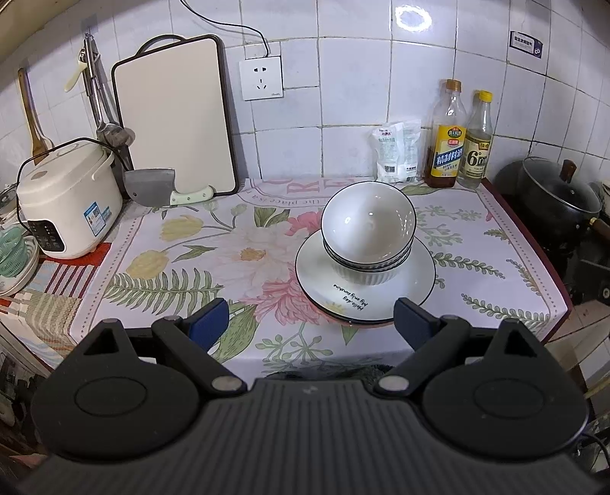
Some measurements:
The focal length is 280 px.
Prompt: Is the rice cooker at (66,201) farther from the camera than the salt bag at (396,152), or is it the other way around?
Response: My answer is the salt bag.

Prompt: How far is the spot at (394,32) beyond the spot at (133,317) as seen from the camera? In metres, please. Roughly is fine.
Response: The spot at (394,32) is farther by 0.06 meters.

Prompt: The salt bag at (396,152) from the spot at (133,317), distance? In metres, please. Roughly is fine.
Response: About 0.63 meters.

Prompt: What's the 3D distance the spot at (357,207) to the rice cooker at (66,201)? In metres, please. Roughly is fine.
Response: Around 0.56 meters.

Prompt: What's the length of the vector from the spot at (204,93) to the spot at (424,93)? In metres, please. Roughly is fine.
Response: About 0.48 meters.

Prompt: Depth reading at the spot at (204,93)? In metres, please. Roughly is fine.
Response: Looks like 0.52 meters.

